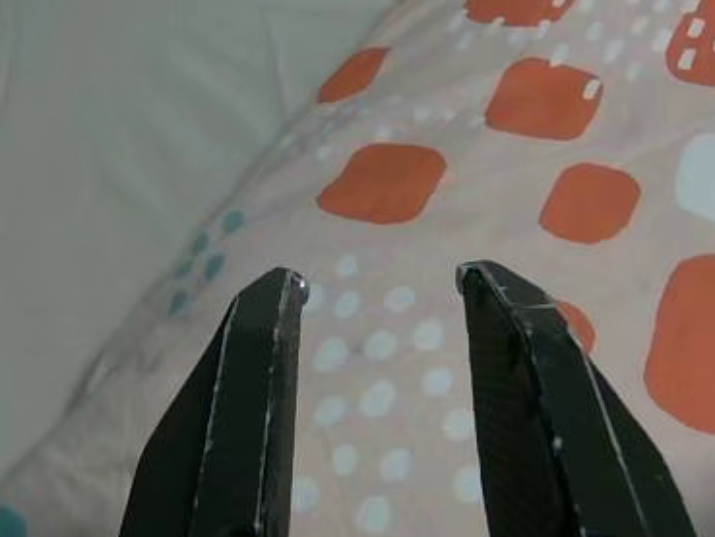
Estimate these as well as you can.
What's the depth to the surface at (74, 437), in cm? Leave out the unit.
36.0
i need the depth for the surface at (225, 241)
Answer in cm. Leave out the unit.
40.3
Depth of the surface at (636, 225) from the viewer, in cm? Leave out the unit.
34.7
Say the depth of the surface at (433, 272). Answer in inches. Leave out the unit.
13.8
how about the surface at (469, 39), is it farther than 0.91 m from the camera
no
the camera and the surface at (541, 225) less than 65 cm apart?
yes
